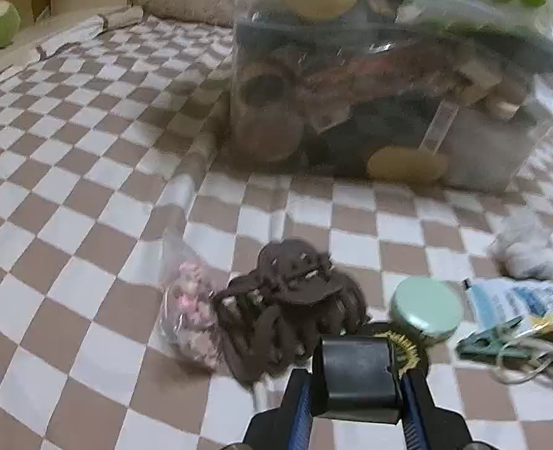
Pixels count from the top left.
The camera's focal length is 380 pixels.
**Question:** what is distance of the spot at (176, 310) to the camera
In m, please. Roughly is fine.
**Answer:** The depth is 0.19 m.

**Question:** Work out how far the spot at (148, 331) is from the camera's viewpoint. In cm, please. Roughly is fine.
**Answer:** I'd say 21 cm.

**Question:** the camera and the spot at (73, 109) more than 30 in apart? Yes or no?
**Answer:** no

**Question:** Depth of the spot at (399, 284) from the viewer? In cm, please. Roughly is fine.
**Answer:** The camera is 25 cm from the spot at (399, 284).

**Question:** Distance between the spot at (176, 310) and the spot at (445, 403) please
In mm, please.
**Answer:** Best guess: 159 mm.

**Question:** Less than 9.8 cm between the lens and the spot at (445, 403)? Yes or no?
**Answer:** no

